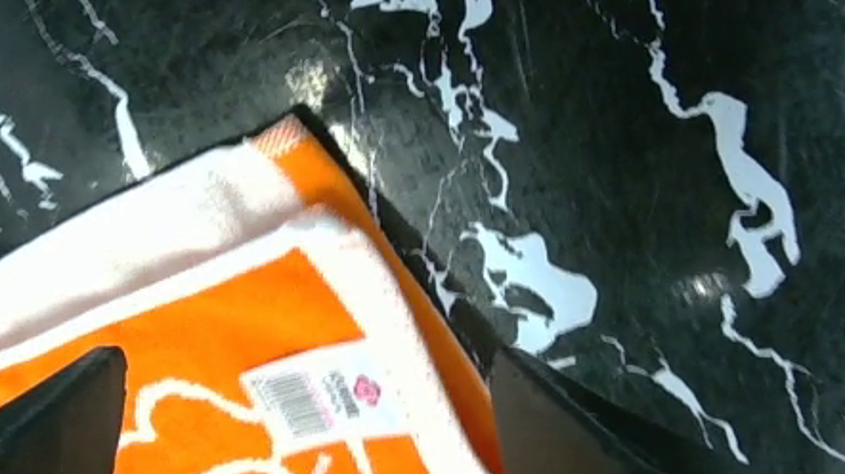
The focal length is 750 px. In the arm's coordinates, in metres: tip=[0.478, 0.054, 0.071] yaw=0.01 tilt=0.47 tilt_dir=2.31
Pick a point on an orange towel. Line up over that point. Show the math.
Orange towel: pixel (289, 406)
Spot straight below the gripper: (370, 249)
Error right in the picture ≈ -0.024 m
Error up in the picture ≈ -0.061 m
Picture right, in the arm's axes = (cos(yaw), sin(yaw)) = (cos(0.01), sin(0.01)) = (1.000, 0.010)
Picture up, in the arm's axes = (-sin(yaw), cos(yaw)) = (-0.010, 1.000)
Move = error right · picture right + error up · picture up = -0.024 · (1.000, 0.010) + (-0.061) · (-0.010, 1.000) = (-0.023, -0.061) m
Target = tip + move = (0.478, 0.054) + (-0.023, -0.061) = (0.455, -0.007) m
Length of the move = √((-0.023)² + (-0.061)²) = 0.065 m
Lined up to begin with (within 0.02 m)? 0.065 ≥ 0.02, so no
